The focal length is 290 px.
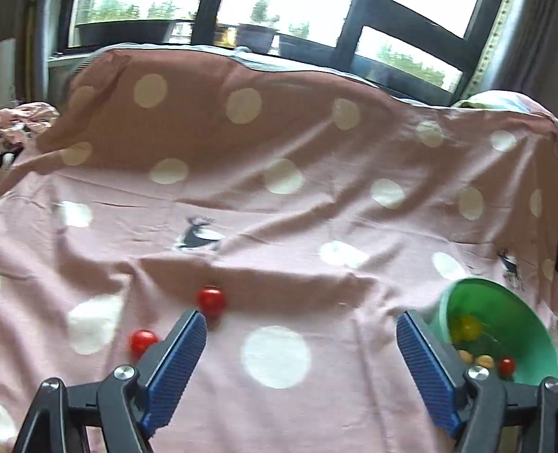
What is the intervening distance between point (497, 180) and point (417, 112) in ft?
0.77

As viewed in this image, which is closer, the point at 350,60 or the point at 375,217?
the point at 375,217

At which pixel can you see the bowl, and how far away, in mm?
(520, 321), 272 mm

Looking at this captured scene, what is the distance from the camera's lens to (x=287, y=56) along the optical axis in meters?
1.09

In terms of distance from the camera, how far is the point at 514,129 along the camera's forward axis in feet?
1.61

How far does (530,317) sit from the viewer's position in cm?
26.1

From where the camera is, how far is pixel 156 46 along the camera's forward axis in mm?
473

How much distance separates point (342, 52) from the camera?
3.316 feet

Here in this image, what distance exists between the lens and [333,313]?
0.30 m

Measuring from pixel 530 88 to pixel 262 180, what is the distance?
50.31 inches

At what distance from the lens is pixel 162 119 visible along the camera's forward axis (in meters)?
0.48

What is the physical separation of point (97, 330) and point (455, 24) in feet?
5.23

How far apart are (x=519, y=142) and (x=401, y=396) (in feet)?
2.05

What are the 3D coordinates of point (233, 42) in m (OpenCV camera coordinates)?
(-0.211, -0.788, 1.048)

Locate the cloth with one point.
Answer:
(256,222)

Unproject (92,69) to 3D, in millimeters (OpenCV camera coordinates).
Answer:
(-373, -308, 419)

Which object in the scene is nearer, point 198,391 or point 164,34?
point 198,391

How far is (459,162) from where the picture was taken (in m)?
0.53

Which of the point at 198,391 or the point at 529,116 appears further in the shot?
the point at 529,116
